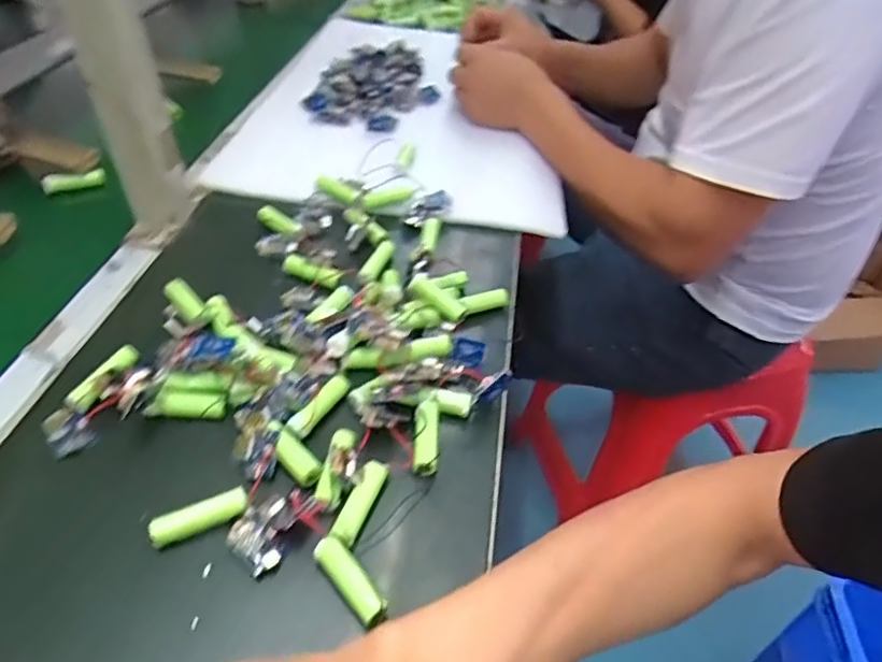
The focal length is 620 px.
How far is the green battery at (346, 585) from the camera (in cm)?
32.5
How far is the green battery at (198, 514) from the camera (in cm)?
34.3
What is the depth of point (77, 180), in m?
0.588
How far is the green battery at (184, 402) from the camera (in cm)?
39.9
